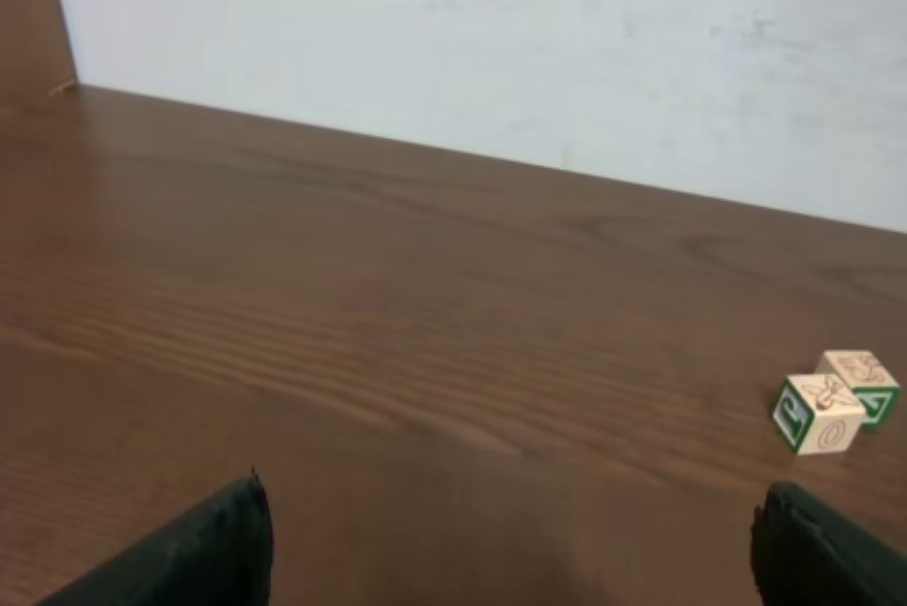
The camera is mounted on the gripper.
(1) Lateral offset direction of the green-marked cube seen at (870,381) relative to the TCP: left or right?
1) right 2) left
Solution: 1) right
(2) find the forward offset of the green-marked cube seen at (870,381) from the fingertips along the gripper's axis
1) 102 cm 2) 48 cm 3) 22 cm
Solution: 3) 22 cm
